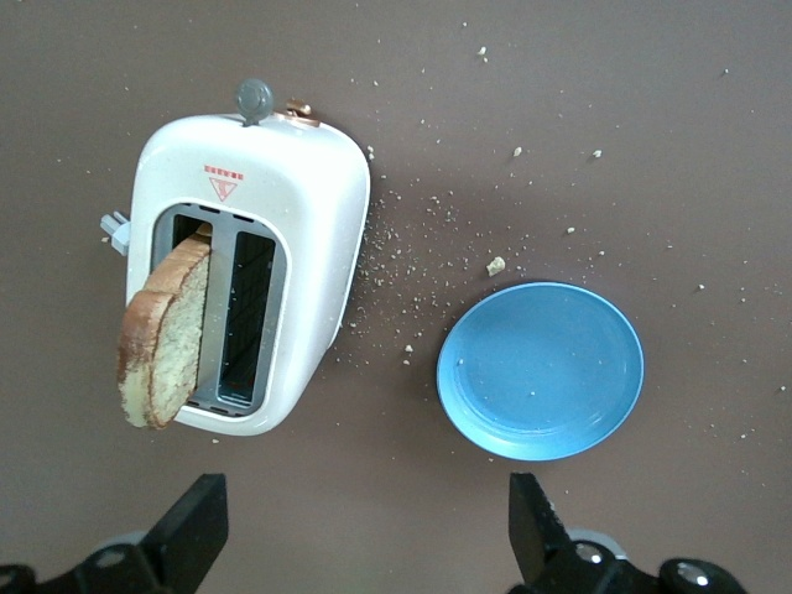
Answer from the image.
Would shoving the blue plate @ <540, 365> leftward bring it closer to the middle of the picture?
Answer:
yes
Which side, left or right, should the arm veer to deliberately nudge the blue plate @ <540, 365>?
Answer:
right
